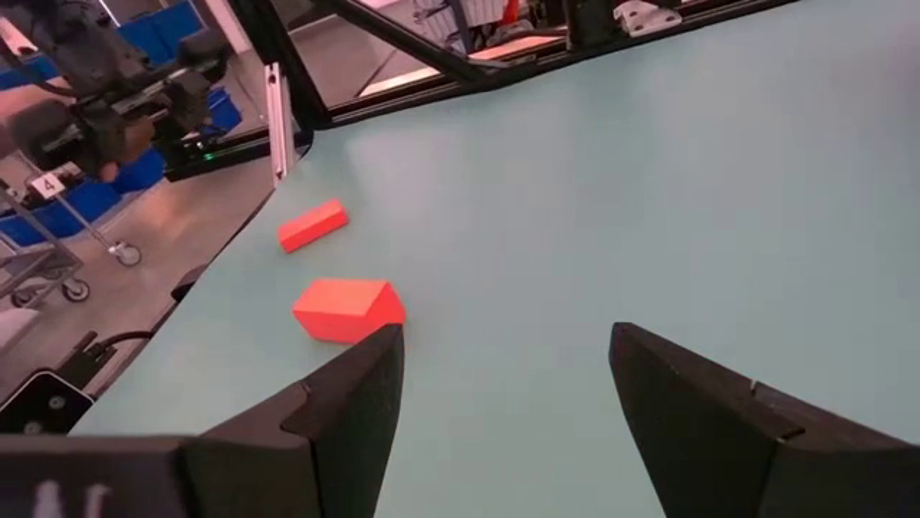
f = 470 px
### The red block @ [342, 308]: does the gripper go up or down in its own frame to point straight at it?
The gripper should go down.

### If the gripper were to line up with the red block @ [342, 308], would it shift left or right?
I'm going with left.

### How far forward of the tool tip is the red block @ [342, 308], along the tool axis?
About 5.5 in along the axis.

